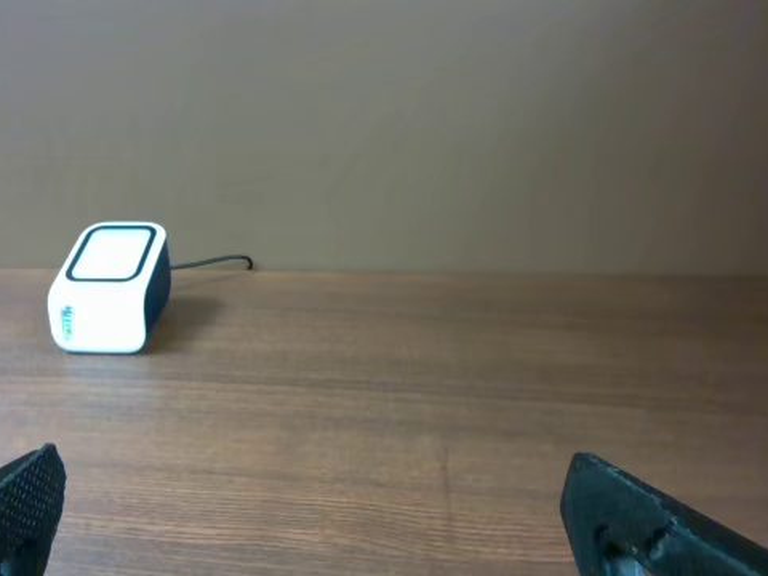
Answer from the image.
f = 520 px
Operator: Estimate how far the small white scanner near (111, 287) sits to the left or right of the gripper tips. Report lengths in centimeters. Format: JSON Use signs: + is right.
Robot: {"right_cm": -18.4}
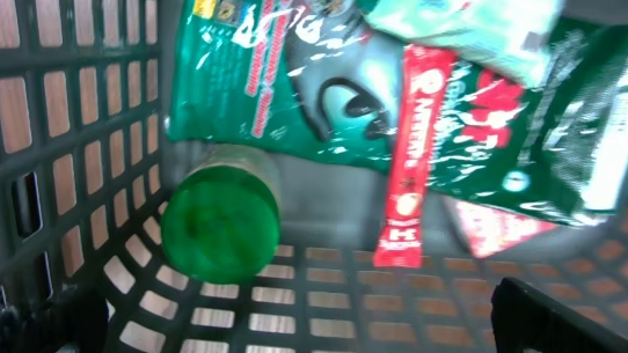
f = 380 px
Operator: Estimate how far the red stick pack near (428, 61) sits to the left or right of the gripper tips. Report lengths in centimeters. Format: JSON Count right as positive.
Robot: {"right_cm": 8.1}
